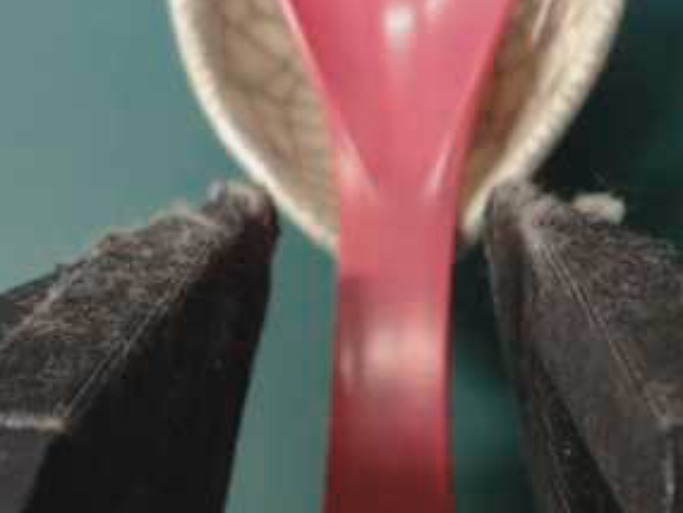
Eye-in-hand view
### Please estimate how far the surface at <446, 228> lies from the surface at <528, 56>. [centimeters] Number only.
3.5

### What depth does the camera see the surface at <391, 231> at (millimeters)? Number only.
185

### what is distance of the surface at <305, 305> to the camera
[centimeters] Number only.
21.1

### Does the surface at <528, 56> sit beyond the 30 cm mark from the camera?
no

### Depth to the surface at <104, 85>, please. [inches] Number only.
9.2

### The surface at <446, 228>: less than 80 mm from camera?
no

